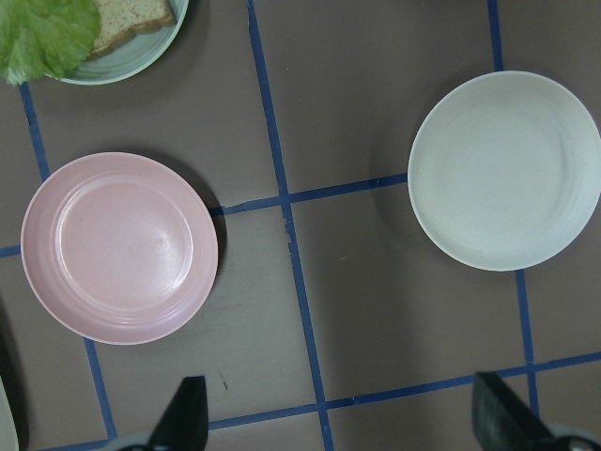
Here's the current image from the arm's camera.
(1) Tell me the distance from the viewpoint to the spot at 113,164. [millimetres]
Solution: Looks like 451 millimetres.
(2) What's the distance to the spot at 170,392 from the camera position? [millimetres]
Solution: 496 millimetres, roughly.
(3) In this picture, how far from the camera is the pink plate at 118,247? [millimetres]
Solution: The pink plate at 118,247 sits about 472 millimetres away.
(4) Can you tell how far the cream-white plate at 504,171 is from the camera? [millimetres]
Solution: The cream-white plate at 504,171 sits about 463 millimetres away.
